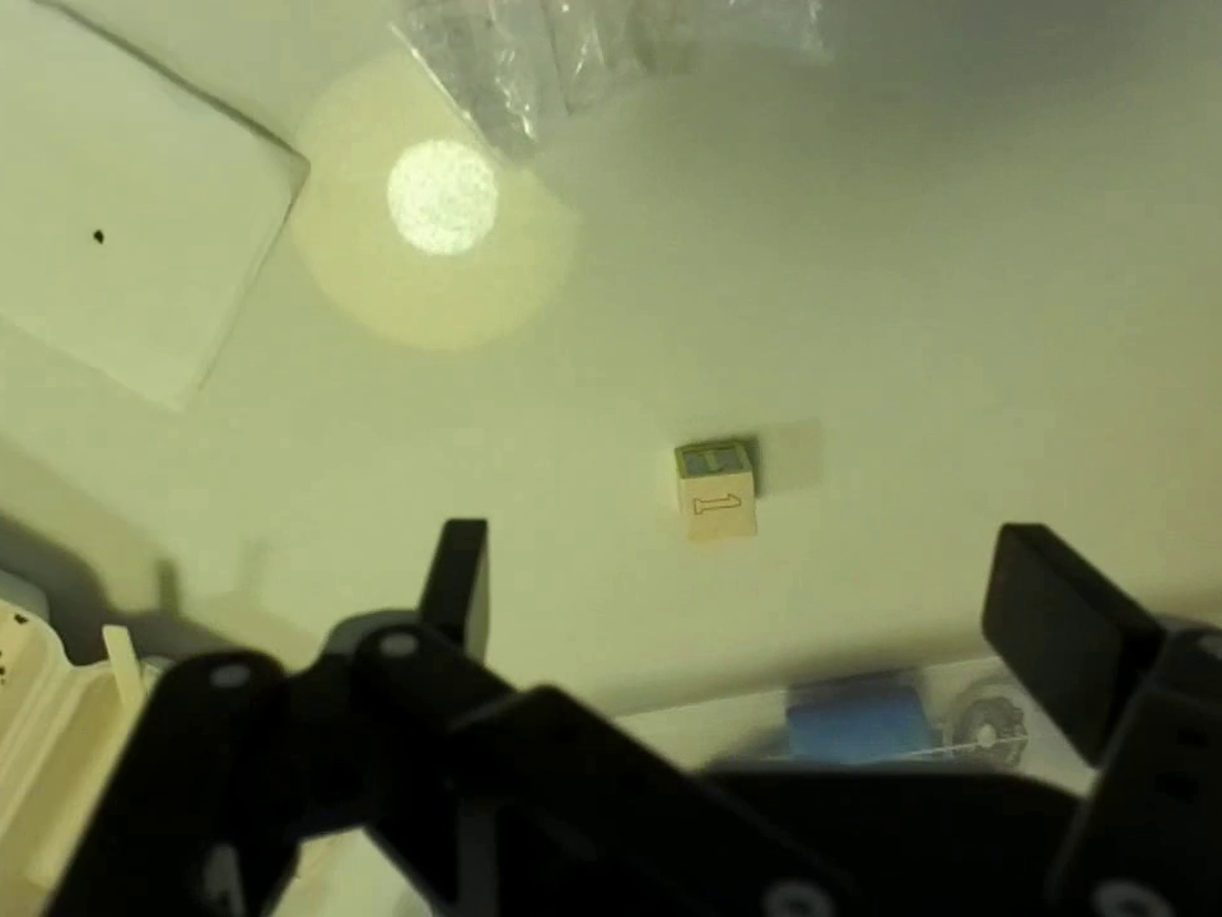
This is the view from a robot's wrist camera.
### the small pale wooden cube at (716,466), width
approximately 3.0 centimetres

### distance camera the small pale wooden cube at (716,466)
approximately 38.1 centimetres

